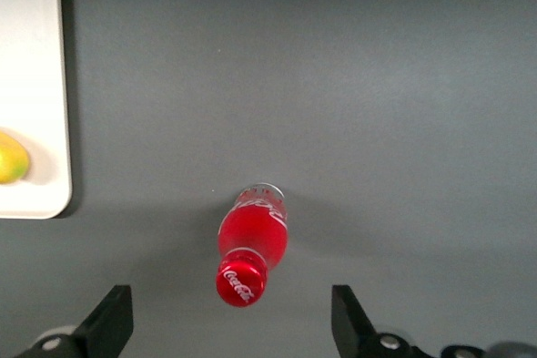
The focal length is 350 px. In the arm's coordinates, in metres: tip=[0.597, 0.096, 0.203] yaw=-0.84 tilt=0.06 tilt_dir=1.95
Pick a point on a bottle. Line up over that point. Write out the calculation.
Bottle: at (252, 243)
Spot straight below the gripper: (235, 268)
Offset right in the picture: about 0.008 m
Offset up in the picture: about 0.003 m
Picture right, in the arm's axes = (cos(yaw), sin(yaw)) = (cos(-0.84), sin(-0.84)) = (0.667, -0.745)
Picture up, in the arm's axes = (-sin(yaw), cos(yaw)) = (0.745, 0.667)
Move = offset right * picture right + offset up * picture up = 0.008 * (0.667, -0.745) + 0.003 * (0.745, 0.667) = (0.008, -0.004) m
Goal = tip + move = (0.597, 0.096) + (0.008, -0.004) = (0.605, 0.092) m
Distance to move = sqrt(0.008^2 + (-0.004)^2) = 0.009 m
Lined up to begin with (within 0.02 m)? 0.009 < 0.02, so yes
